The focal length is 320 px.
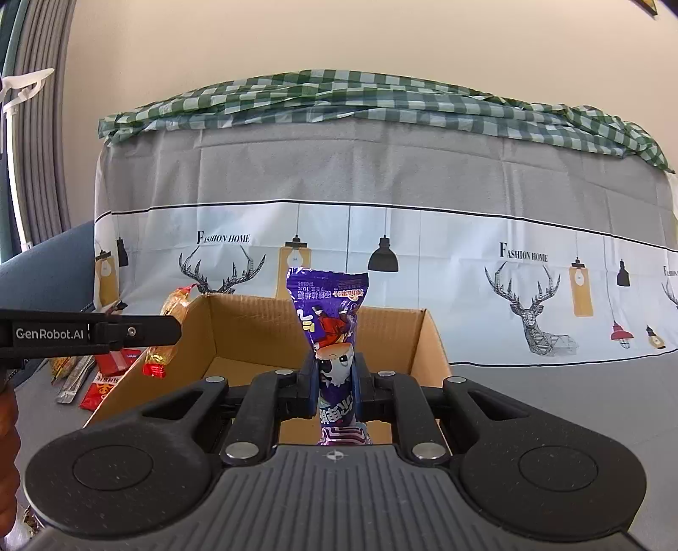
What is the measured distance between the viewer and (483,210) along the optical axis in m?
0.573

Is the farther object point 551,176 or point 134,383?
point 551,176

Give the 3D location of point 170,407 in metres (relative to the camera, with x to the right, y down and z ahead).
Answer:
(-0.045, 0.033, 0.073)

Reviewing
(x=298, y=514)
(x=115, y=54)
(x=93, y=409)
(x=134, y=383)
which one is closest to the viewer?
(x=298, y=514)

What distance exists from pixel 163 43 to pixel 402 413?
1051mm

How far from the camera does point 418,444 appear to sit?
0.188ft

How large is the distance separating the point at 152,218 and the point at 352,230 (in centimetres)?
43.6

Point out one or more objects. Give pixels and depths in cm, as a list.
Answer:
- purple snack packet (331, 321): 12.6 cm

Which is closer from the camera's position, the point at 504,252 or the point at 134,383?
the point at 134,383

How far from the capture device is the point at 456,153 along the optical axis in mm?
568

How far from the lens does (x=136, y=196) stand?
1.964ft

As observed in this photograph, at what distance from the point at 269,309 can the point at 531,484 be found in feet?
1.159

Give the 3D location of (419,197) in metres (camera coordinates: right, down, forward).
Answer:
(0.160, -0.167, 0.580)

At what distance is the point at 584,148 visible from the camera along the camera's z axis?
53.7 centimetres

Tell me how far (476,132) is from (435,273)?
31.2 cm

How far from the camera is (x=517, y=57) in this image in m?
0.585

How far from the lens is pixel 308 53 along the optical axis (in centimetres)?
64.2

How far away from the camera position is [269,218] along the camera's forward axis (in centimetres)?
59.8
